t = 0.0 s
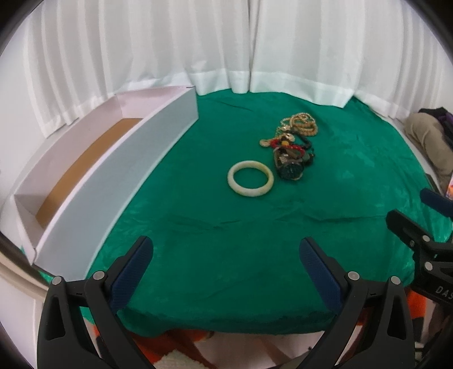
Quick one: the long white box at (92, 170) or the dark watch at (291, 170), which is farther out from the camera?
The dark watch.
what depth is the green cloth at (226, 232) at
Roughly 20.4 cm.
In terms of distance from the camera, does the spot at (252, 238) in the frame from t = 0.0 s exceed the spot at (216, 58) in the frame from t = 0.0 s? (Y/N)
N.
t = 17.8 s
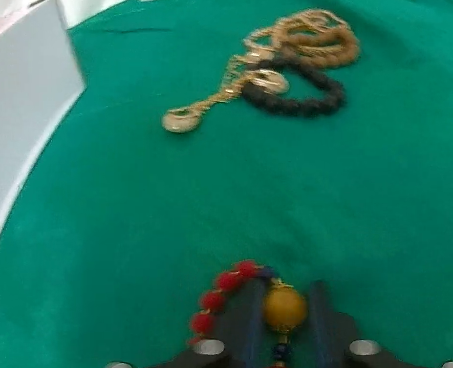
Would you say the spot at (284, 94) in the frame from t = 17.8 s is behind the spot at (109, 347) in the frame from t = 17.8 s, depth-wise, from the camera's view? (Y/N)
Y.
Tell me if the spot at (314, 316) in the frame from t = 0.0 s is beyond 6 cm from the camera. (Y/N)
Y.
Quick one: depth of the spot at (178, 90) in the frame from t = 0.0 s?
Roughly 34.3 cm.
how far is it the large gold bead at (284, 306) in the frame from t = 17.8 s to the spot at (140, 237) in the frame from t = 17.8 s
Roughly 7.4 cm.
